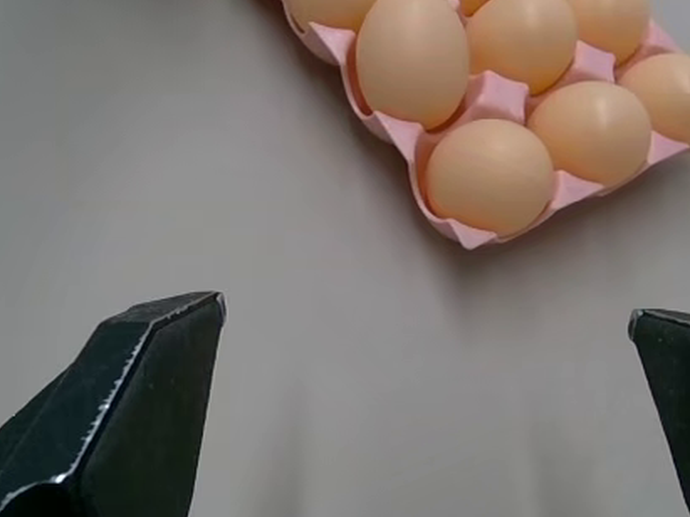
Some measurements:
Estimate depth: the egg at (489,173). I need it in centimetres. 20.6 cm
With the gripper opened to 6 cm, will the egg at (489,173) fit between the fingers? Yes
